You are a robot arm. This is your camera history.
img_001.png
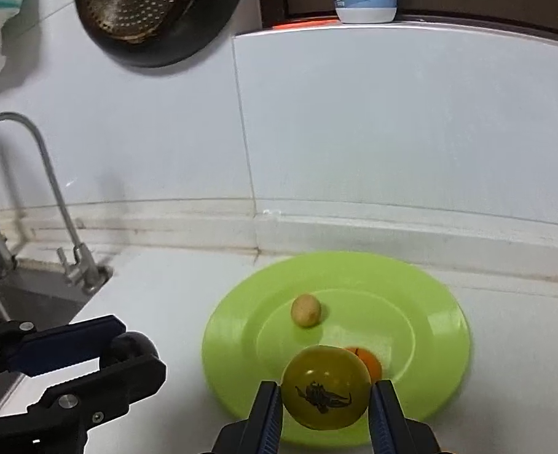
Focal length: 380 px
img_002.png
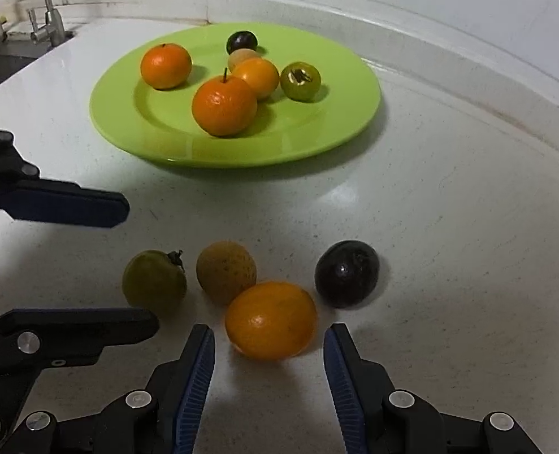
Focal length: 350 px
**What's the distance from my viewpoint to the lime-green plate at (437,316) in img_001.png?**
Close to 290 millimetres.

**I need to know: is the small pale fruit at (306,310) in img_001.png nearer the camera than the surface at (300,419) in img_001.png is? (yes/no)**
No.

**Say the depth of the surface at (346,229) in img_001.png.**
About 393 millimetres.

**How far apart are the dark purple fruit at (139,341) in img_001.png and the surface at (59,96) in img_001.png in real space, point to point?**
That's roughly 457 millimetres.

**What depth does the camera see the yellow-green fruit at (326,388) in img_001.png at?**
Close to 105 millimetres.

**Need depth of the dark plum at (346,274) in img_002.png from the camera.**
Around 138 millimetres.

